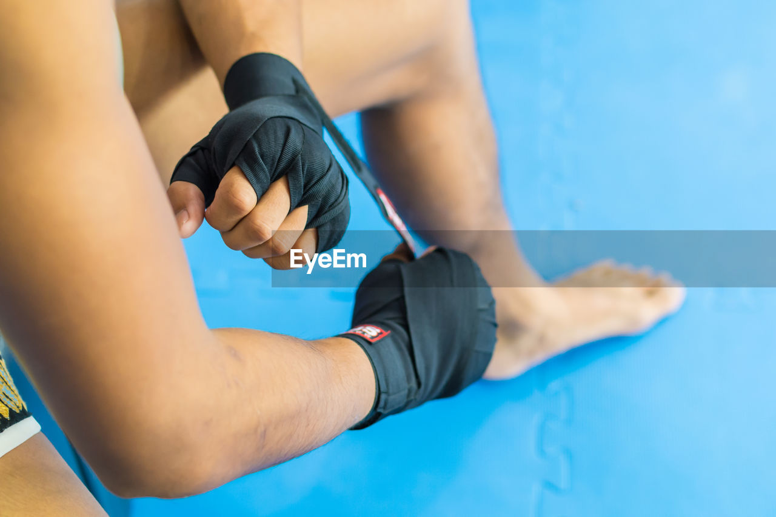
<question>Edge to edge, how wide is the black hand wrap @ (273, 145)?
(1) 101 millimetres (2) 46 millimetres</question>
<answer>1</answer>
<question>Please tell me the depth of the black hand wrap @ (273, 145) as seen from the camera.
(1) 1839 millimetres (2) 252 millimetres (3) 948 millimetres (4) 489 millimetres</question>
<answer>4</answer>
